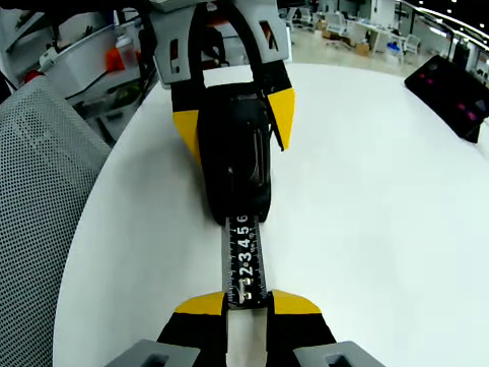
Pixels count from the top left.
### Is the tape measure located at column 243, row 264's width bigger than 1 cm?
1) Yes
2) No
1)

